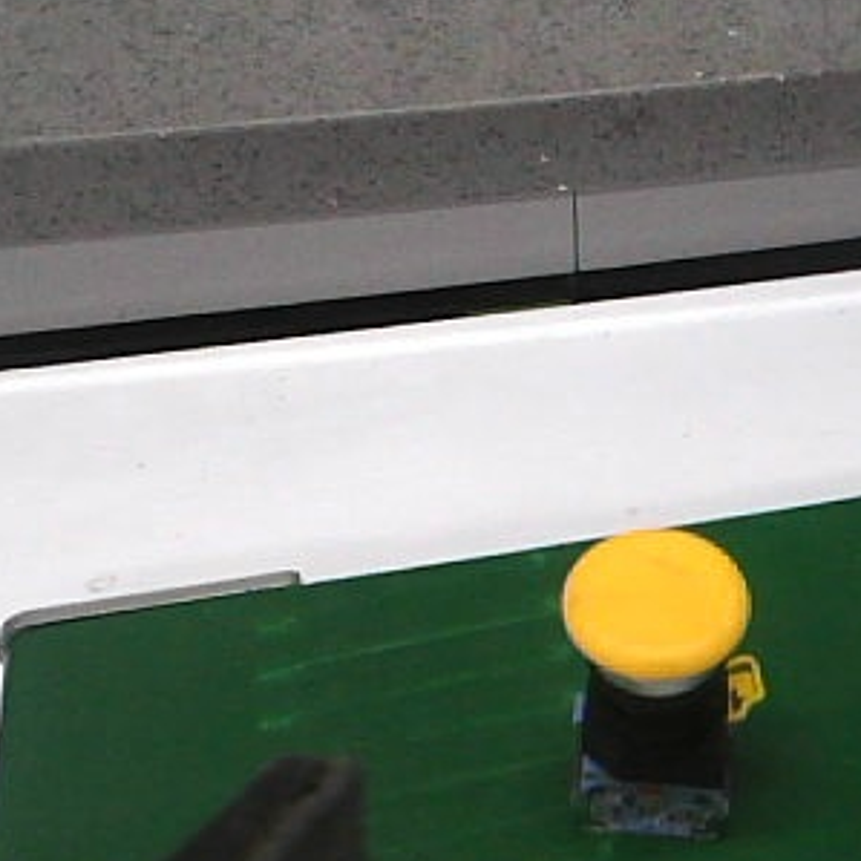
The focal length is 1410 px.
- Do you know how wide the yellow button is? [mm]
- 38 millimeters
- Need depth of the yellow button from the camera. [mm]
- 287 millimeters
